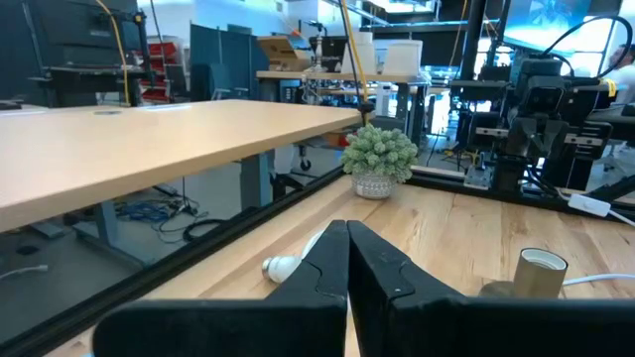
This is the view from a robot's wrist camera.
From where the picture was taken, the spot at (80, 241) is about 2.03 meters away.
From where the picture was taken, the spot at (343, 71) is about 2.33 meters away.
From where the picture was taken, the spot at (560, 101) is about 0.50 meters away.
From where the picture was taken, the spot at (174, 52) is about 5.03 meters away.
